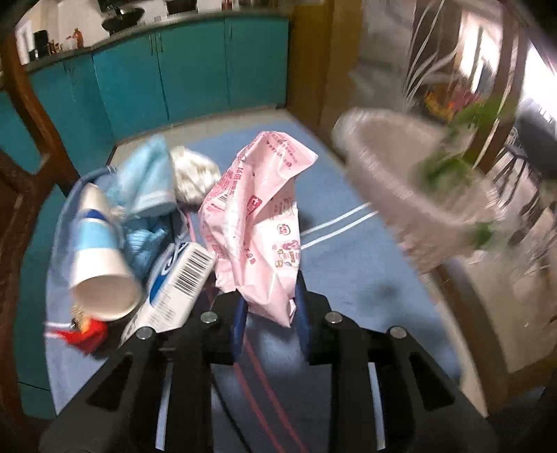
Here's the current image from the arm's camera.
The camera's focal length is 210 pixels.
- Is the crumpled pink plastic wrapper at (x=258, y=223) nearer to the camera than the surface at (x=119, y=213), or the other way round?
- the crumpled pink plastic wrapper at (x=258, y=223)
- Give a pixel on a white barcode box, and its distance along the optical axis in millimeters.
- (x=174, y=289), 120 millimeters
- Is the blue cloth at (x=347, y=265) less than 140 millimeters away from where the picture was taken? True or false?
- false
- When you look at this picture and think about how far things are from the camera, which would you say is nearer, the surface at (x=406, y=239) or the surface at (x=223, y=153)?
- the surface at (x=406, y=239)
- Can you tell how far the surface at (x=120, y=197) is from the camera, in millimeters? A rough figure will do.
- 148 millimeters
